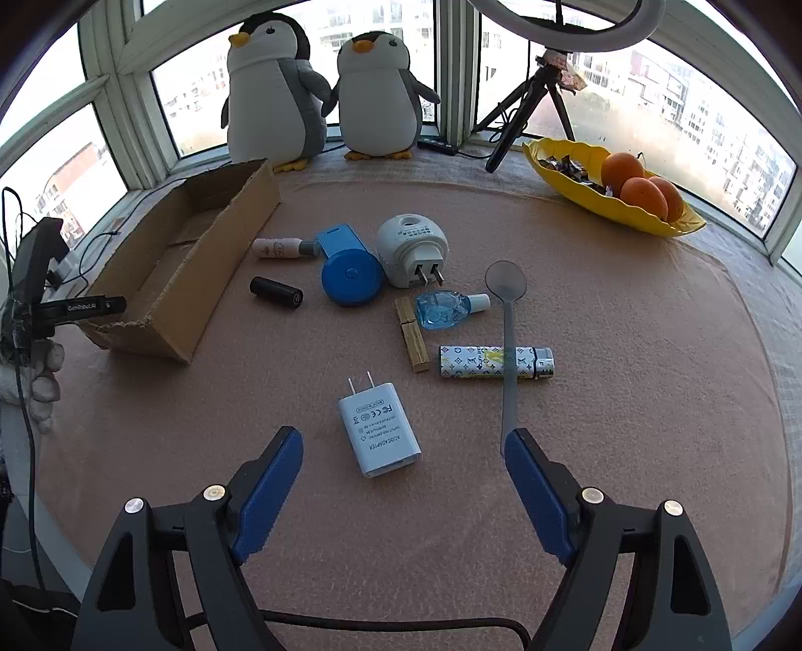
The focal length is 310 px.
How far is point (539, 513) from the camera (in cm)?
7.5
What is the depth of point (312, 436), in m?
0.189
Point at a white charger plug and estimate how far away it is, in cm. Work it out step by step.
Position in the image: (380, 432)
Opposite edges: (364, 390), (394, 469)
Apparent size = √((394 - 364)² + (469 - 390)²) = 85 px
Actual size ≈ 4.9 cm
Depth = focal length · actual size / apparent size = 310 · 4.9 / 85 = 17.9 cm
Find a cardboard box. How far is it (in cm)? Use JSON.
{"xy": [171, 304], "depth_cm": 18.9}
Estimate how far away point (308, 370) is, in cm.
21.5
